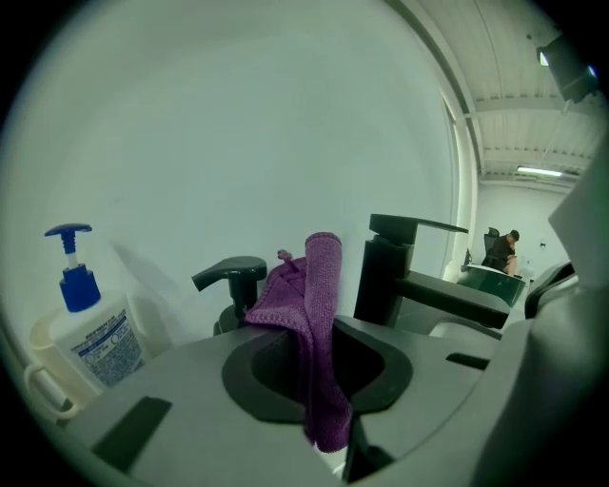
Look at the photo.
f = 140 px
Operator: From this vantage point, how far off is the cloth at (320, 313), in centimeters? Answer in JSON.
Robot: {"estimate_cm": 8.5}
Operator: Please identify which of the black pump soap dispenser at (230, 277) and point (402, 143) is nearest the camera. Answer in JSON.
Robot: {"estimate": "black pump soap dispenser at (230, 277)"}
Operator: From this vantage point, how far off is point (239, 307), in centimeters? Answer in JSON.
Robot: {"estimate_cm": 10.7}
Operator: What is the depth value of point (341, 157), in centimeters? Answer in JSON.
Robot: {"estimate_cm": 16.0}
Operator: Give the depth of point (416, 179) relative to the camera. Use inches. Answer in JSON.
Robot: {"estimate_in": 10.4}
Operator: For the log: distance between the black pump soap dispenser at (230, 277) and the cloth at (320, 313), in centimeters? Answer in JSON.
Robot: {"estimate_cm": 7.1}
